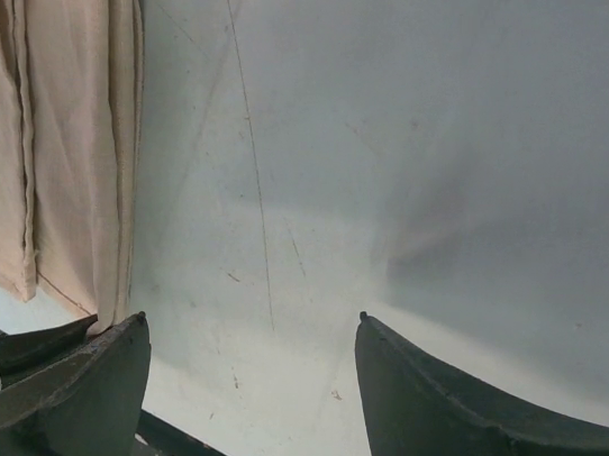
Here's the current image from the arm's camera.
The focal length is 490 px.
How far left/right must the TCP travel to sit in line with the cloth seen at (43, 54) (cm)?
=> left: 10
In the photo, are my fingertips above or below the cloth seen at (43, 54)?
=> below
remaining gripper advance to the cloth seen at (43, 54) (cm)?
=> 14
